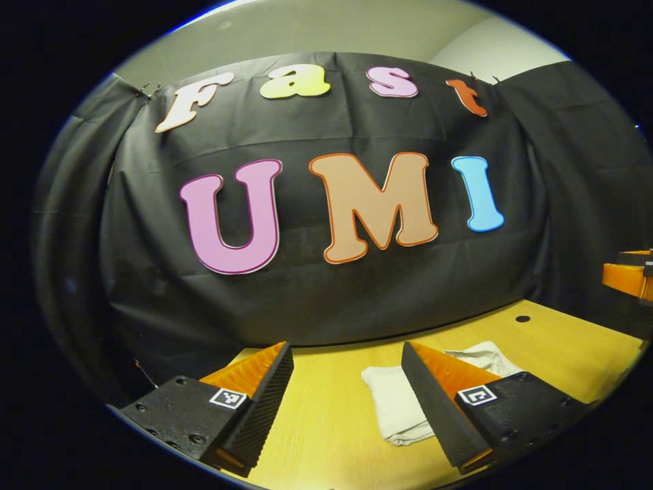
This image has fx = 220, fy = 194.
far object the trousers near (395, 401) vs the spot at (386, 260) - The spot at (386, 260)
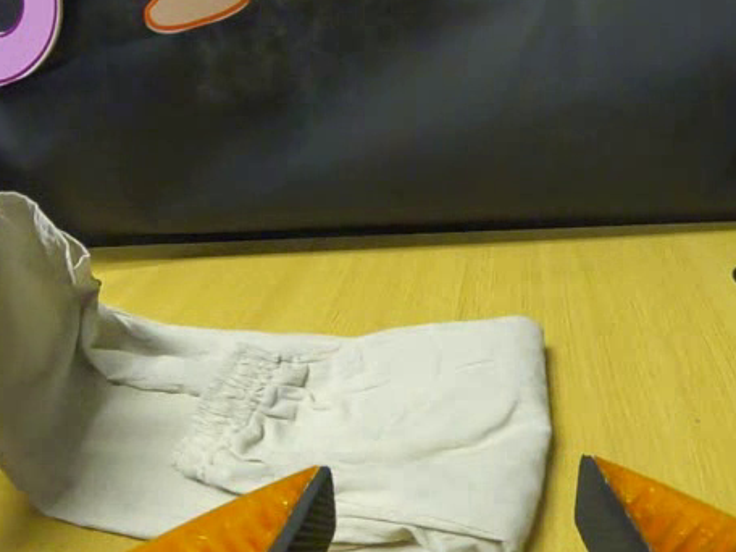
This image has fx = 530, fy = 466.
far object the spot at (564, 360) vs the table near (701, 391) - The spot at (564, 360)
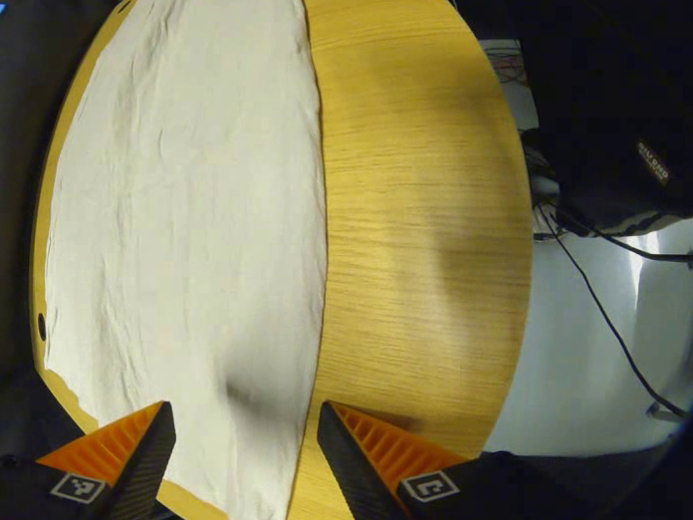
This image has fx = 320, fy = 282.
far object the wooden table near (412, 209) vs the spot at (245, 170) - The spot at (245, 170)
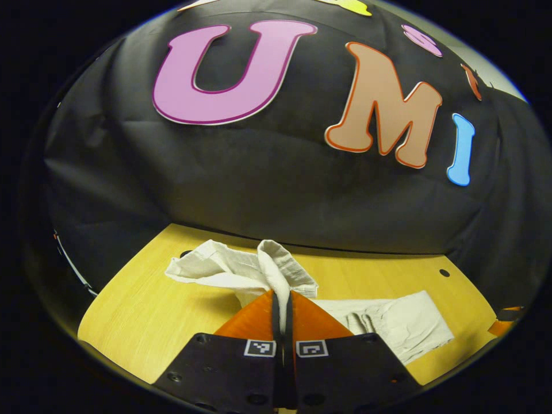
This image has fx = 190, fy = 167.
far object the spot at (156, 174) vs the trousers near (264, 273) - The spot at (156, 174)
